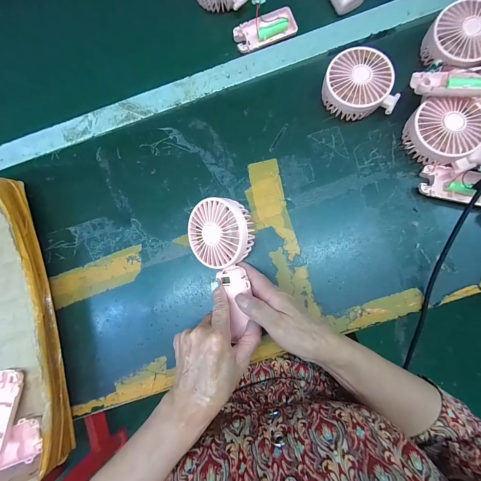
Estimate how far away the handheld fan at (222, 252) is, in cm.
28.5
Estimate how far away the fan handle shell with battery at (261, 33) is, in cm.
36.5
